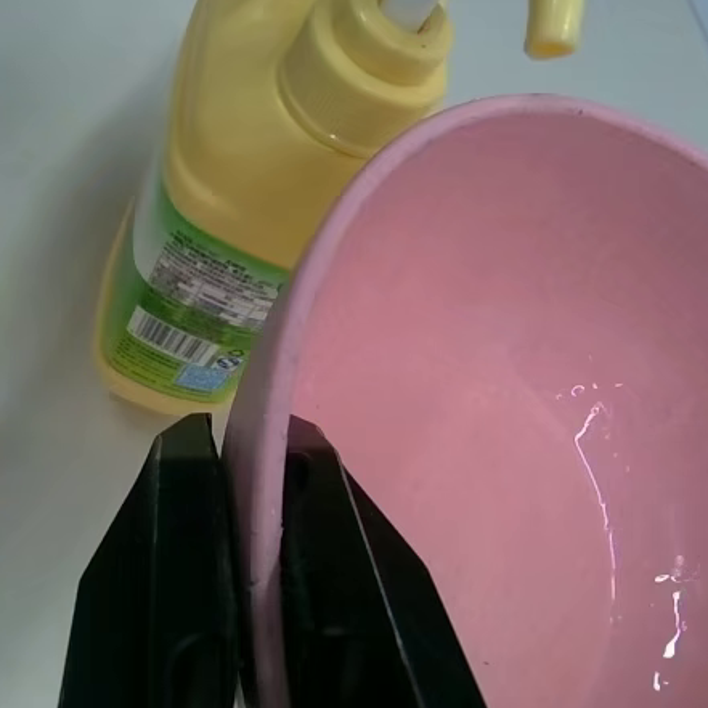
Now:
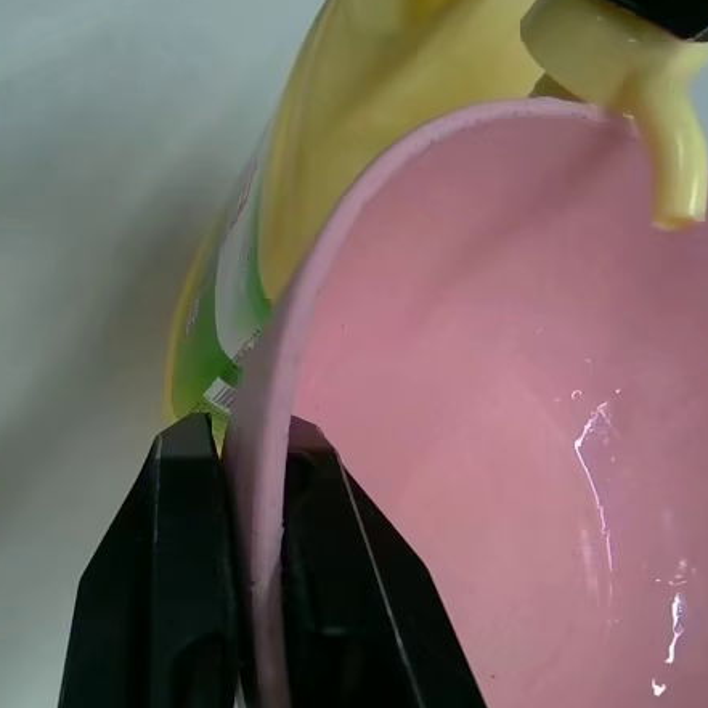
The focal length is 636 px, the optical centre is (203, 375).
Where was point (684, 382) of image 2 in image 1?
[607, 303]
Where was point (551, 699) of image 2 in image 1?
[485, 620]
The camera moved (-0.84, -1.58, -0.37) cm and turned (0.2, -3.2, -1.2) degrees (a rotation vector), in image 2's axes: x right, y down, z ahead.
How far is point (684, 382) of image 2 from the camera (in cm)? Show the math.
In image 1: (607, 303)
Lens distortion: too large to triangulate
Depth ≈ 14.3 cm
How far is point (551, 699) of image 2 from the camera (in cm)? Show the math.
In image 1: (485, 620)
Lens distortion: small
With the camera's turn undone = (485, 620) rotated by (-0.2, 3.2, 1.2) degrees = (524, 636)
Shift in y = 636 - 699 = -63 px
Pixels from centre = 636 - 375 = 261 px
Depth = (focal length · move down - pixels from centre · move ahead) / shift = (636 · (-1.58) - 261 · (-0.37)) / (-63) = (-1004.88 - (-96.57)) / (-63) = -908.31 / (-63) = 14.4 cm
